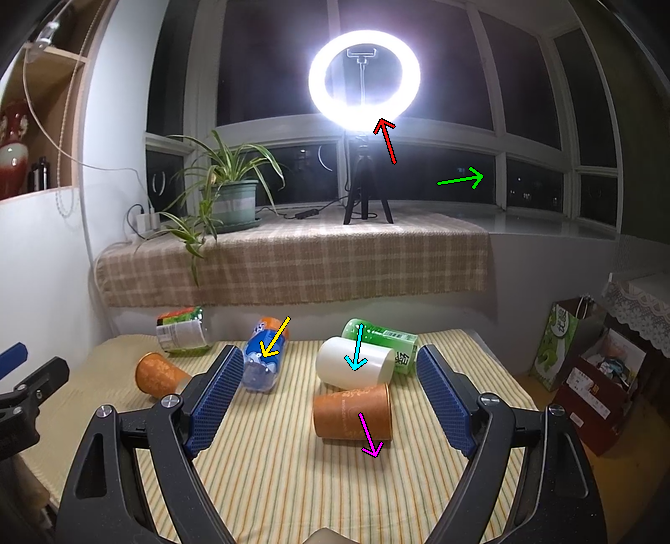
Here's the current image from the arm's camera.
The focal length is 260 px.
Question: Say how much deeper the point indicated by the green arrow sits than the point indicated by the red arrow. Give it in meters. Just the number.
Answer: 0.699

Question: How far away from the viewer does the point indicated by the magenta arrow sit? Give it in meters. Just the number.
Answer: 0.242

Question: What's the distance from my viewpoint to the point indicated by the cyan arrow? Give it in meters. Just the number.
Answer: 0.318

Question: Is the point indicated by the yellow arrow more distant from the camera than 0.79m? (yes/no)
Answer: no

